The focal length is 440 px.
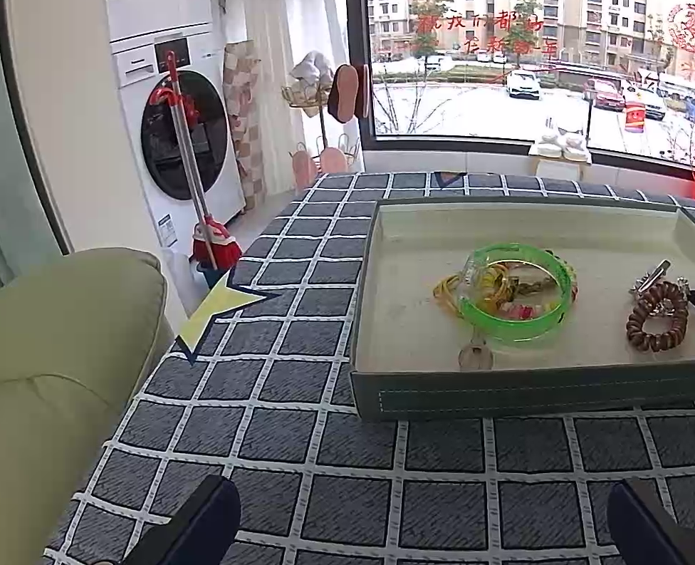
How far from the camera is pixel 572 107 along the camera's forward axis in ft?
5.800

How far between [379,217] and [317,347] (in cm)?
13.7

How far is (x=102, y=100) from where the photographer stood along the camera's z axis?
83.4cm

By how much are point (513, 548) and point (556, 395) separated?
0.079 m

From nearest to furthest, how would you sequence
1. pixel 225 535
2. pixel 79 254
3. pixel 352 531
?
1. pixel 225 535
2. pixel 352 531
3. pixel 79 254

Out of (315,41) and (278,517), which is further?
(315,41)

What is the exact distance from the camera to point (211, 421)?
0.233 meters

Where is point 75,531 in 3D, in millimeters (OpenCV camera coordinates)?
(-155, 122, 176)

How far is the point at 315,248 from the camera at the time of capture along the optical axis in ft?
1.261

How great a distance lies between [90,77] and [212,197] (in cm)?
93.9

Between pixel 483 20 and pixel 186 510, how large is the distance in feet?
6.981

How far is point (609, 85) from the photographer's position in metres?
1.641

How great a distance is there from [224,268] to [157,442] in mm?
1171

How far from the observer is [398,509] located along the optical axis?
17.2cm

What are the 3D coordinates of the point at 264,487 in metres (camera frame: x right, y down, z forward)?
(-0.042, 0.095, 0.191)

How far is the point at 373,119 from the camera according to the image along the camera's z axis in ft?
6.903

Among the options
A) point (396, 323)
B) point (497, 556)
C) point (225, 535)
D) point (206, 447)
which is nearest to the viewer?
point (225, 535)

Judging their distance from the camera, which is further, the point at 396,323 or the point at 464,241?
the point at 464,241

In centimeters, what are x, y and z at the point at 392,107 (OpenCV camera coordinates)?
(19.4, -87.3, 205.4)

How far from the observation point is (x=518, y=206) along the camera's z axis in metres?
0.354

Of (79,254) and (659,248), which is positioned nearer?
(659,248)

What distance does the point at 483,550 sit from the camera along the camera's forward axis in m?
0.147

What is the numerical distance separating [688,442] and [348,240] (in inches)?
12.05
